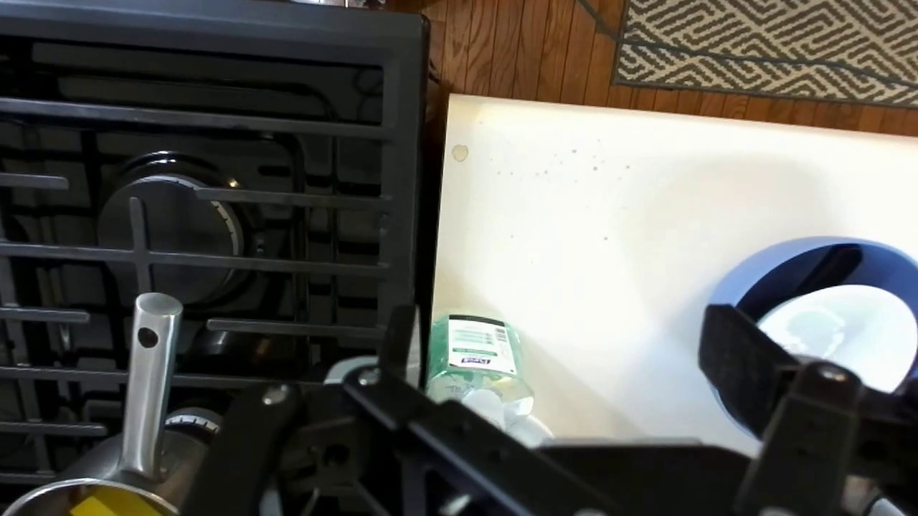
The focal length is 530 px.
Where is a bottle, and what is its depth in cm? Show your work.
Location: (476, 352)
Opposite edges: (428, 359), (523, 375)
Apparent size = sqrt((523 - 428)^2 + (375 - 359)^2) = 96 px
Actual size ≈ 7.0 cm
Depth = focal length * actual size / apparent size = 530 * 7.0 / 96 = 38.6 cm
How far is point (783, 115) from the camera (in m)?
1.293
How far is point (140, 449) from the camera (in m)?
0.343
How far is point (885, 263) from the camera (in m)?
0.365
